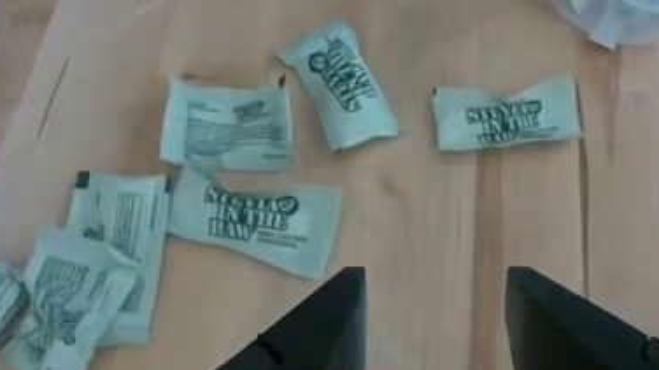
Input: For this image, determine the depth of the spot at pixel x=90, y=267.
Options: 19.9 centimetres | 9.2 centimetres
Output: 19.9 centimetres
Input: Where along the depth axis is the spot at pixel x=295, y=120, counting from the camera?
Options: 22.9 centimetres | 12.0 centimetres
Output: 22.9 centimetres
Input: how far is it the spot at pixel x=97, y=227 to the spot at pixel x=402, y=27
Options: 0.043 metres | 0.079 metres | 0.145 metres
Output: 0.145 metres
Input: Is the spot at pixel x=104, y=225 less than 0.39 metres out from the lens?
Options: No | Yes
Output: Yes
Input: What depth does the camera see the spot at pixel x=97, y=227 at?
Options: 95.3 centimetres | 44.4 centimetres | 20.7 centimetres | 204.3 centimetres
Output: 20.7 centimetres
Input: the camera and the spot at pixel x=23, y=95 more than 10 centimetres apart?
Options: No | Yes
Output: Yes
